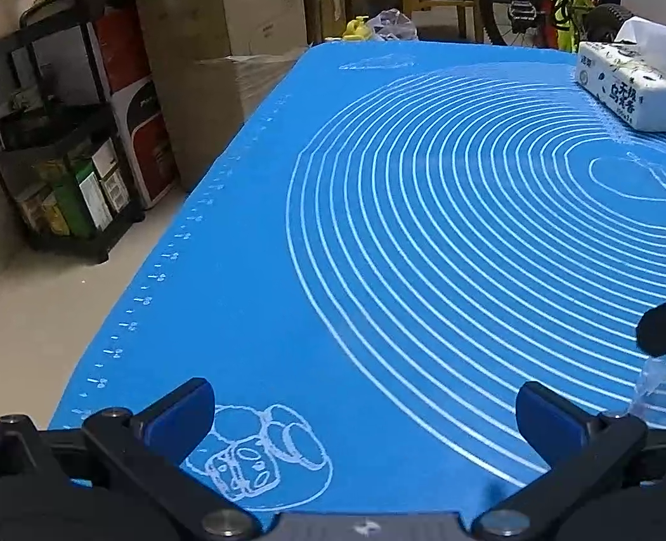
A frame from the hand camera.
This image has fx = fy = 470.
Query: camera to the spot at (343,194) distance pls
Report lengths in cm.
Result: Looks like 32.3 cm.
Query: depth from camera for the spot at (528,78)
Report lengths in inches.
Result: The camera is 18.7 in from the spot at (528,78).
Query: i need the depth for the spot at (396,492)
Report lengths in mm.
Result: Around 168 mm.
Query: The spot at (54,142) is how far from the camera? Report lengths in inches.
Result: Around 33.3 in.
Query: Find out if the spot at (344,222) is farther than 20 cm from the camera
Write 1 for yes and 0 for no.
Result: 1
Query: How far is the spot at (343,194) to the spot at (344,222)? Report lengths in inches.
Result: Roughly 1.3 in in a straight line.
